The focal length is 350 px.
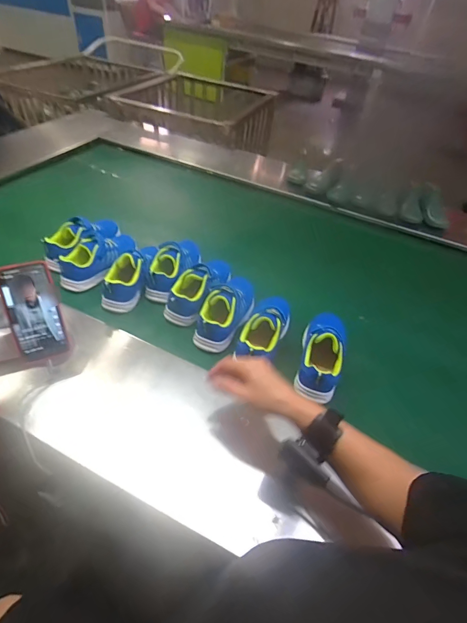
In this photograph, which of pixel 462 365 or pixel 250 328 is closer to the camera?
pixel 250 328

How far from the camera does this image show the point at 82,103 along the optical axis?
1615mm

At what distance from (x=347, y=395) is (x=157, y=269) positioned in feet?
3.064

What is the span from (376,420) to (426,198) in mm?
741

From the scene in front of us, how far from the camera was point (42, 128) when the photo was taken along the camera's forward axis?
1423 mm

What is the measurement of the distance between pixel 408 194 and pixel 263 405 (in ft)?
3.191

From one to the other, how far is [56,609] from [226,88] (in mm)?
2241

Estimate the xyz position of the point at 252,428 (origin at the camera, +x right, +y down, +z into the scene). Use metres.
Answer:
(0.031, 0.192, 0.566)

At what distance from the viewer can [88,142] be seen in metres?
1.348

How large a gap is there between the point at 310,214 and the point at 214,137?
588mm

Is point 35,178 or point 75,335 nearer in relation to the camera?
point 75,335

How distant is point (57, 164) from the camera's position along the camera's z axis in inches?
45.04

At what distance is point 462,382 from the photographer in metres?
0.950

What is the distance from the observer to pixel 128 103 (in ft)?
4.863

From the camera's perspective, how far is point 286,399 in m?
0.462

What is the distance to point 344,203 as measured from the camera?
3.809ft

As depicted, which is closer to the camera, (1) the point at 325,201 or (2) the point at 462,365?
(2) the point at 462,365

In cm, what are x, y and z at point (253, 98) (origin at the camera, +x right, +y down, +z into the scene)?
(11.0, -115.9, 191.0)

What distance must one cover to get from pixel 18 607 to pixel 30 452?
25.4 centimetres

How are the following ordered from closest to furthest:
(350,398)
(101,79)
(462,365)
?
1. (462,365)
2. (350,398)
3. (101,79)

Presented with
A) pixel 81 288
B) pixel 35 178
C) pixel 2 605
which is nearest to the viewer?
pixel 2 605

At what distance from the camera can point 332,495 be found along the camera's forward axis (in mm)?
448

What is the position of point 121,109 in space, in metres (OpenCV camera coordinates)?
(-0.493, -0.881, 1.519)
